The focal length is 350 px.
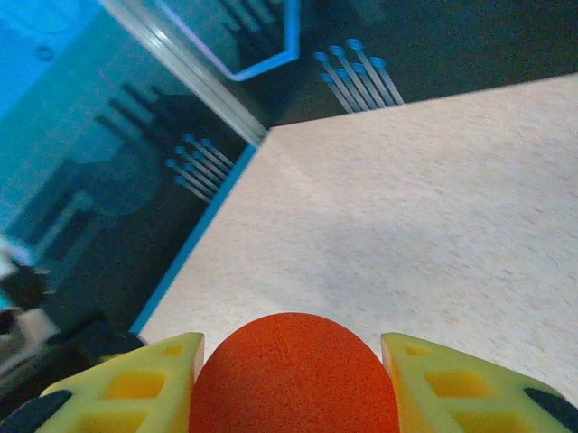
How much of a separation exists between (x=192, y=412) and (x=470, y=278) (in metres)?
0.334

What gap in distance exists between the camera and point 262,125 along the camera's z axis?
88.9 centimetres

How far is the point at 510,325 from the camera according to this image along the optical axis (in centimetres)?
30.0

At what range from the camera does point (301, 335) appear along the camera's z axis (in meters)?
0.090

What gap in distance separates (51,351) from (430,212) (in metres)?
0.384

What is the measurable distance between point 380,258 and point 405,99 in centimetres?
28.4

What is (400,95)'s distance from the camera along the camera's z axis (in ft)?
1.836

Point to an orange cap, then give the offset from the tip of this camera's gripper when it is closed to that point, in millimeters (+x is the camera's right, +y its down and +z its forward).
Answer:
[293, 373], offset (-1, 1, -11)

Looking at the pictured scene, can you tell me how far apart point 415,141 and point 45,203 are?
2.187 feet

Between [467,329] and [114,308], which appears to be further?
[114,308]

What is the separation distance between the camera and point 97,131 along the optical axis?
2.309 feet

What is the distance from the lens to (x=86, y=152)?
2.281 feet

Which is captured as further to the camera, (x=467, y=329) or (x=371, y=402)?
(x=467, y=329)

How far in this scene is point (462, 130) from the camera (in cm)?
46.0

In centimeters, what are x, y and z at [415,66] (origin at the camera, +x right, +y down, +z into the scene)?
(17.8, -21.9, 49.9)

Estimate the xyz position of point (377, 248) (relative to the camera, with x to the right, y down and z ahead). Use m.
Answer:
(0.109, 0.036, 0.442)

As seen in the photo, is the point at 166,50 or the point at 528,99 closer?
the point at 528,99

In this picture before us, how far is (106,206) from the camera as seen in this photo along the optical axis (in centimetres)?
72.8
